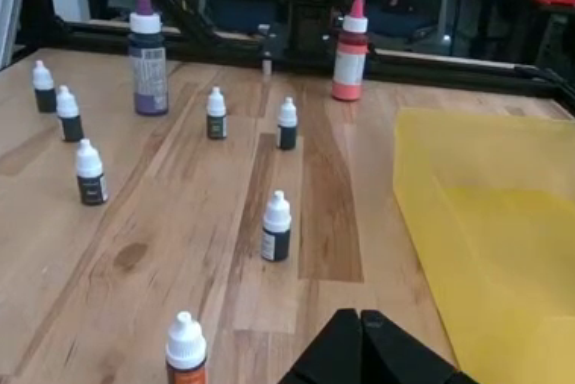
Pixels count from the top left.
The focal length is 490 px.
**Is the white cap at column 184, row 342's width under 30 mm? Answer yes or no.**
yes

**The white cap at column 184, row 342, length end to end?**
Around 27 mm long.

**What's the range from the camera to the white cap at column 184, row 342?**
225 mm from the camera.

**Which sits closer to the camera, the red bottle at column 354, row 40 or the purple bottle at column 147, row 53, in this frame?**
I'd say the purple bottle.

